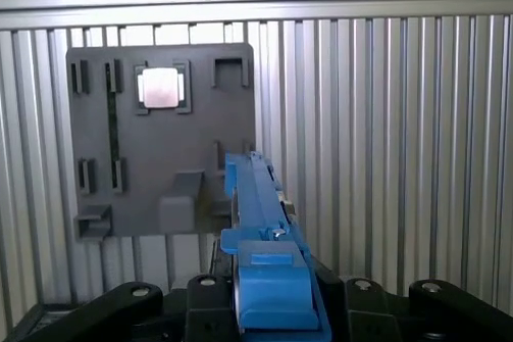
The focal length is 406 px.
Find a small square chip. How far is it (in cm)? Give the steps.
Pixel: (159, 86)
Edge pixels: (138, 88), (183, 88)
Apparent span = 183 − 138 = 45 px
Real span ≈ 5.0 cm
Distance = focal length × real span ÷ apparent span = 406 × 5.0 ÷ 45 = 45.1 cm
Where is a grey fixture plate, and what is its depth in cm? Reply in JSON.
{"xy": [163, 144], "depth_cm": 45.6}
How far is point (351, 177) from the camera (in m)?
0.474
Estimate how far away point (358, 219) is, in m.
0.474
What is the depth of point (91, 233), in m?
0.437
